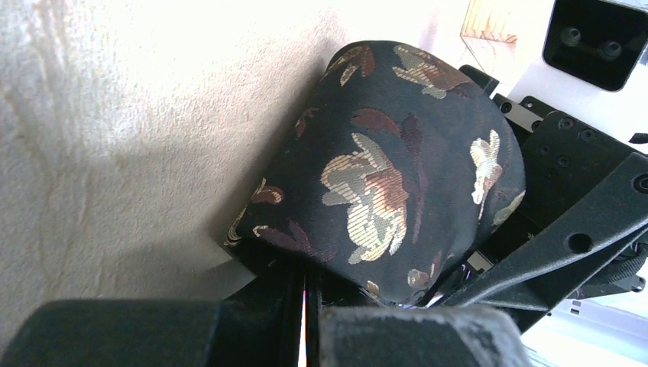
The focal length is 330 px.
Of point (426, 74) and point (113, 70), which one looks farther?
point (426, 74)

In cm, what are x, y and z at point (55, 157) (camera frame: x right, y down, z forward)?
(-5.1, -0.5, 6.0)

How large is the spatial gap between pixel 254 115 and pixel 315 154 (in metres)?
0.023

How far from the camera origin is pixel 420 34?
0.694 feet

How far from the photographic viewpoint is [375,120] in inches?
4.18

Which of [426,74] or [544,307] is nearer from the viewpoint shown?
[426,74]

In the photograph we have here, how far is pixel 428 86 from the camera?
116 mm

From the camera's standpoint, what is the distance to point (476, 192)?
0.415 feet

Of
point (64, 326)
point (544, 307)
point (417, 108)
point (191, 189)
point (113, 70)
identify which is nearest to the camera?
point (64, 326)

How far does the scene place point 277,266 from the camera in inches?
4.10

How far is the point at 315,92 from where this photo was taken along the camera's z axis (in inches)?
4.63

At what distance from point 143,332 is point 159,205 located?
0.058 meters

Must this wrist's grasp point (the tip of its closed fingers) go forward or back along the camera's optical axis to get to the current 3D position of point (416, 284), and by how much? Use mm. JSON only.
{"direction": "back", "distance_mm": 32}

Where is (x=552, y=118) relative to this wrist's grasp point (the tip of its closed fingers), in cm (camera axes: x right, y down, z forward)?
(11.9, -5.9, 1.3)

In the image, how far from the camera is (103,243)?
0.243 ft

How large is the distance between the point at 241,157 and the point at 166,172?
2.7 centimetres

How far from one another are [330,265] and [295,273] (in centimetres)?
1.4

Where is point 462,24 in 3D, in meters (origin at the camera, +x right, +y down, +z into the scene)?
(0.123, -0.150, 0.301)

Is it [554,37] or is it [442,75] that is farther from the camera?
[554,37]

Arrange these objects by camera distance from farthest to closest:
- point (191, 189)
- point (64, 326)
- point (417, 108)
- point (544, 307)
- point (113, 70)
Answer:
point (544, 307), point (417, 108), point (191, 189), point (113, 70), point (64, 326)

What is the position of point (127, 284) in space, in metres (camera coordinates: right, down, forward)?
(-0.051, 0.025, 0.083)

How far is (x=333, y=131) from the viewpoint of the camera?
10.4 cm

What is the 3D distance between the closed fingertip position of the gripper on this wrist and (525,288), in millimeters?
100

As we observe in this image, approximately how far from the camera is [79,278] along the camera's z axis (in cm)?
7.2

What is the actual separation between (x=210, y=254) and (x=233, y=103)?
4.9 centimetres

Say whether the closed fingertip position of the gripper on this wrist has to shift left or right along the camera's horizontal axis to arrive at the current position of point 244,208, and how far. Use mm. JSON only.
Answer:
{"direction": "left", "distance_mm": 22}

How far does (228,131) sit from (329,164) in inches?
1.23
